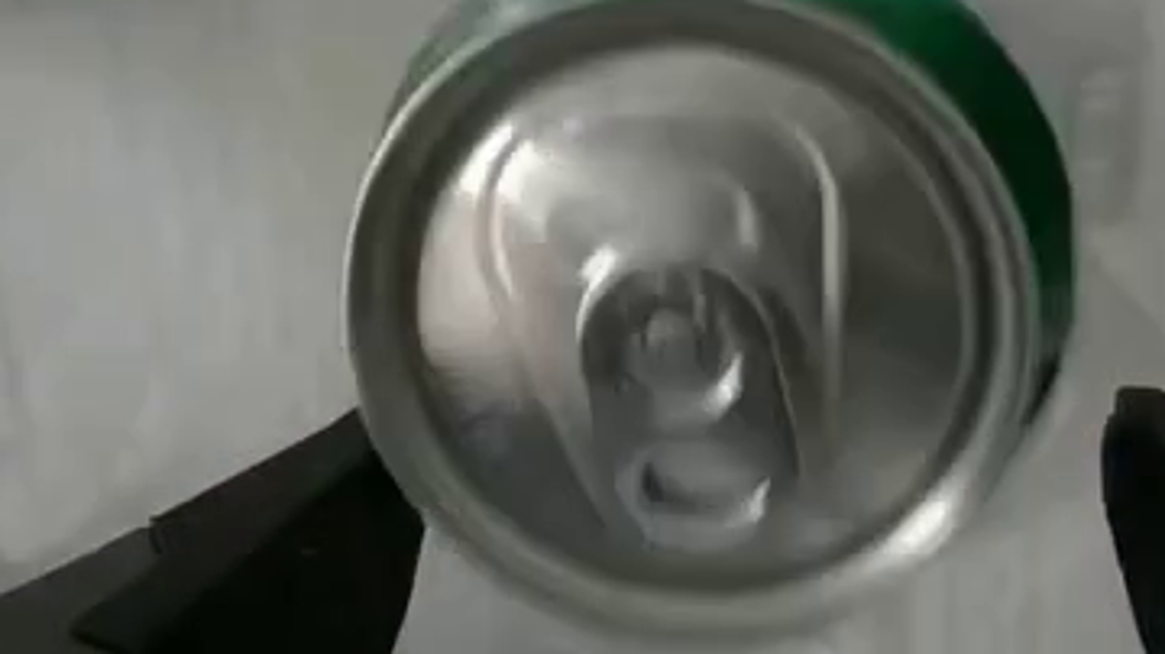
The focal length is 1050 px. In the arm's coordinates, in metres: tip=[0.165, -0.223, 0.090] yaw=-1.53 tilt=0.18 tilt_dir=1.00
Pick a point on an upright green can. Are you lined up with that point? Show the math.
Upright green can: pixel (700, 273)
Where the gripper would land: (771, 449)
Offset right in the image ≈ -0.005 m
Offset up in the image ≈ 0.025 m
Image right, in the arm's axes = (cos(yaw), sin(yaw)) = (cos(-1.53), sin(-1.53)) = (0.041, -0.999)
Image up, in the arm's axes = (-sin(yaw), cos(yaw)) = (0.999, 0.041)
Move = offset right × image right + offset up × image up = -0.005 × (0.041, -0.999) + 0.025 × (0.999, 0.041) = (0.025, 0.006) m
New position = tip + move = (0.165, -0.223) + (0.025, 0.006) = (0.190, -0.217) m
Distance to move = √(0.025² + 0.006²) = 0.026 m
Lined up (within 0.02 m)? 0.026 ≥ 0.02, so no
